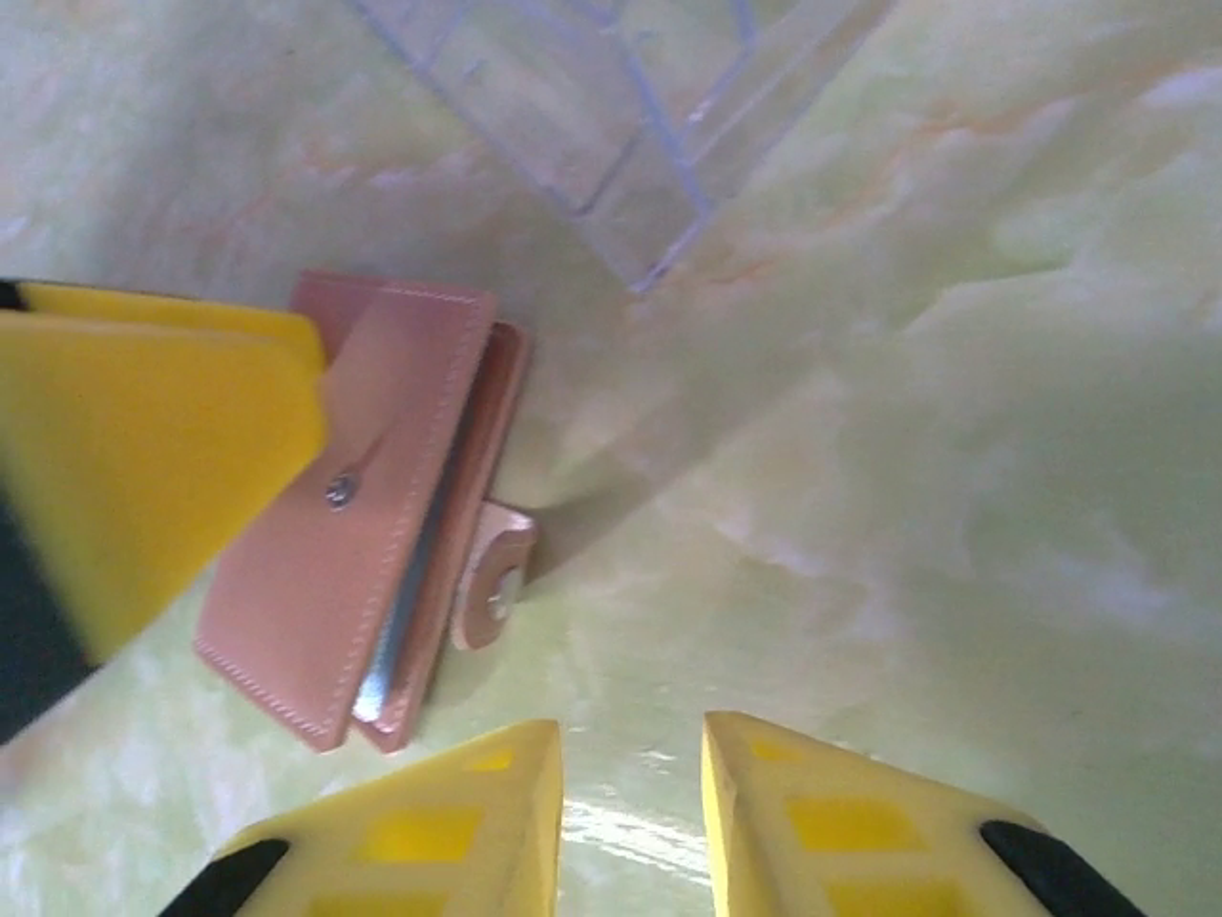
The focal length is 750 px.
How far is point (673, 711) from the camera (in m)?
0.145
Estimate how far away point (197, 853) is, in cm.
21.3
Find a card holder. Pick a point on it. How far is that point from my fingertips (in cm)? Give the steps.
Where the fingertips would meet: pixel (630, 751), depth ≈ 9.3 cm
Card holder: pixel (337, 593), depth ≈ 16.4 cm
Ahead = object depth − fingertip depth = 16.4 − 9.3 = 7.1 cm
Right of the fingertips ≈ -6.4 cm
Down from the fingertips ≈ -0.7 cm
Total distance = √(ahead² + right² + down²) = √(7.1² + (-6.4)² + (-0.7)²) = 9.6 cm
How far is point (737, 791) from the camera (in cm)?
7.0
